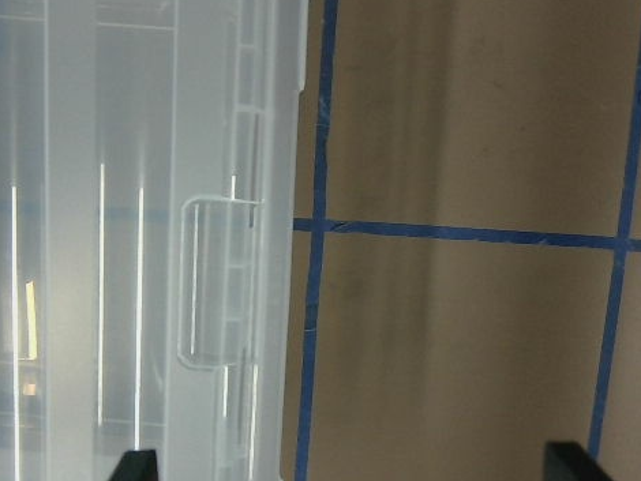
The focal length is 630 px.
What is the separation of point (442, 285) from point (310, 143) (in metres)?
0.152

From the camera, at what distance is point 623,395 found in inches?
20.61

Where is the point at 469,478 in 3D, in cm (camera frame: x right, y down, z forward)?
(12.3, 19.7, 53.0)

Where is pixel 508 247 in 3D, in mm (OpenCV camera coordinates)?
(146, 5, 500)

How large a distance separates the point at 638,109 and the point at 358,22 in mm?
224

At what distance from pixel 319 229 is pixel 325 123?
81 mm

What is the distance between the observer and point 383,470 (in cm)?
52.6

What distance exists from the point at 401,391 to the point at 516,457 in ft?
0.365

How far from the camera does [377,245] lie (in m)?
0.496

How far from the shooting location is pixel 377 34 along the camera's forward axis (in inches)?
18.53

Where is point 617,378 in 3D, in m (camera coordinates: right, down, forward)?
(0.239, 0.111, 0.521)

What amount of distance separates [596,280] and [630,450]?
148 millimetres

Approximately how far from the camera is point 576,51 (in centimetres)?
47.9

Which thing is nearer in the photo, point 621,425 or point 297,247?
point 297,247

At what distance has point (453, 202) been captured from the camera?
19.42 inches

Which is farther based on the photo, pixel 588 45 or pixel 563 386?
pixel 563 386

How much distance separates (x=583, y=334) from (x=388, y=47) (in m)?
0.274

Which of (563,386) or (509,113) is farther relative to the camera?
(563,386)

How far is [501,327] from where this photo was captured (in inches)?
20.10

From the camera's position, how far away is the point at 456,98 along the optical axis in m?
0.481

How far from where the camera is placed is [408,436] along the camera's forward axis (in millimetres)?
522
